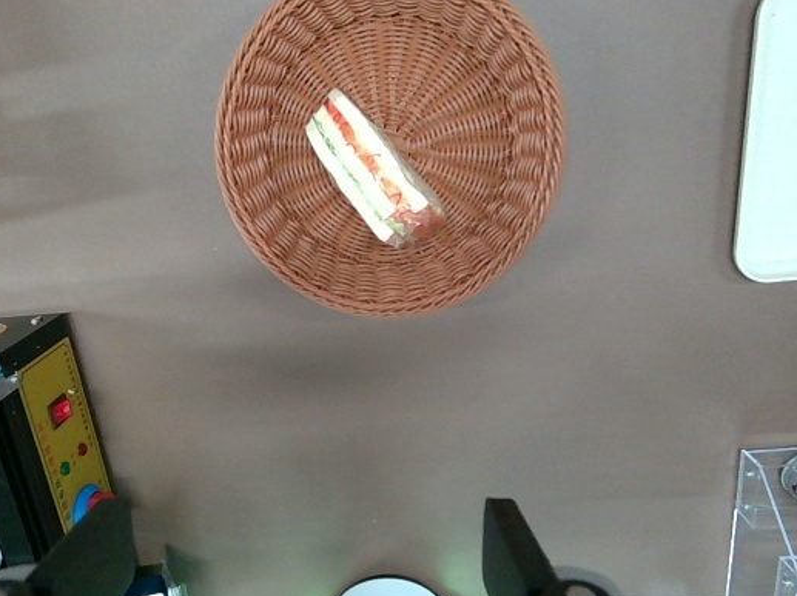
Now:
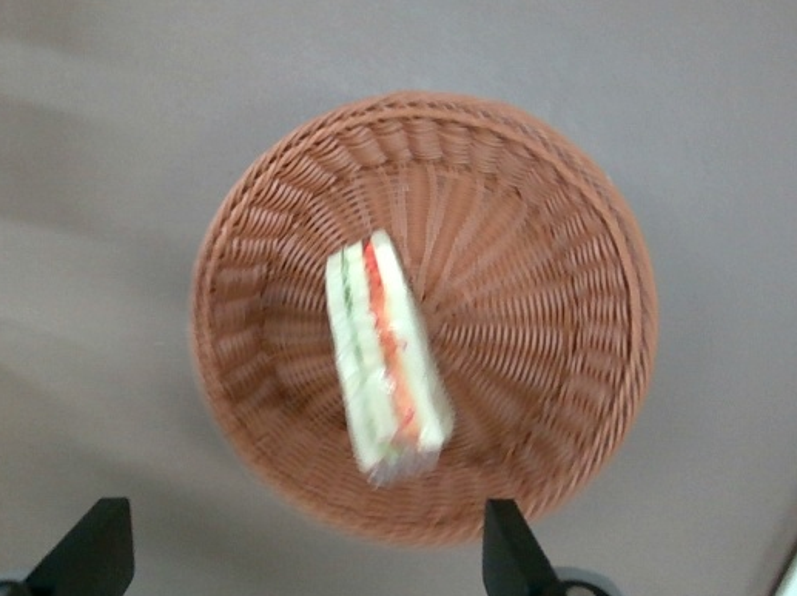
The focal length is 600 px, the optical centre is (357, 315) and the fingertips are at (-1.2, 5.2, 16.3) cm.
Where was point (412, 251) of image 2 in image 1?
[362, 96]
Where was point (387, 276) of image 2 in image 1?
[349, 115]
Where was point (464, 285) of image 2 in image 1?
[410, 104]
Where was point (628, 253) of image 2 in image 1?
[512, 25]
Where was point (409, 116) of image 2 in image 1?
out of view
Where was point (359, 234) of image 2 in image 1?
[320, 100]
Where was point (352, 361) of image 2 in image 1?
[348, 181]
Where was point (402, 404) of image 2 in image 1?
[391, 191]
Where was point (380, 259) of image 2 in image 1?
[340, 107]
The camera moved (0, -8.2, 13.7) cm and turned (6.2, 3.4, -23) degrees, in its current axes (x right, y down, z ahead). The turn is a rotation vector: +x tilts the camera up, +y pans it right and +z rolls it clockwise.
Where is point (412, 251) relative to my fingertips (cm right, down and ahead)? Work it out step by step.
Same point in image 1: (362, 96)
Lens distortion: small
Corrected for the turn = (362, 96) rotated by (-6.2, -3.4, 23) degrees = (397, 177)
Shift in y = 177 − 251 = -74 px
Pixels from centre = 177 − 315 = -138 px
Depth = (focal length × move down − pixels from centre × move ahead) / shift = (600 × (-8.2) − (-138) × 13.7) / (-74) = (-4920 − (-1890.6)) / (-74) = -3029.4 / (-74) = 40.9 cm
Right of the camera = (x − centre x) × depth / focal length = (412 − 357) × 40.9 / 600 = 3.7 cm
Down from the camera = (y − centre y) × depth / focal length = (251 − 315) × 40.9 / 600 = -4.4 cm
From the fingertips = (right, down, depth) − fingertips = (3.7, -4.4, 40.9) − (-1.2, 5.2, 16.3) = (4.9, -9.6, 24.6) cm
Would the fingertips close on that exact spot? no
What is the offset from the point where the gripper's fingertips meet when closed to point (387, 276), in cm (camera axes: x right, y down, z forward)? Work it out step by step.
Same point in image 1: (349, 115)
Lens distortion: small
Corrected for the turn = (349, 115) rotated by (-6.2, -3.4, 23) degrees = (379, 189)
Shift in y = 189 − 276 = -87 px
Pixels from centre = 189 − 315 = -126 px
Depth = (focal length × move down − pixels from centre × move ahead) / shift = (600 × (-8.2) − (-126) × 13.7) / (-87) = (-4920 − (-1726.2)) / (-87) = -3193.8 / (-87) = 36.7 cm
Right of the camera = (x − centre x) × depth / focal length = (387 − 357) × 36.7 / 600 = 1.8 cm
Down from the camera = (y − centre y) × depth / focal length = (276 − 315) × 36.7 / 600 = -2.4 cm
From the fingertips = (right, down, depth) − fingertips = (1.8, -2.4, 36.7) − (-1.2, 5.2, 16.3) = (3.0, -7.6, 20.4) cm
Would the fingertips close on that exact spot? no
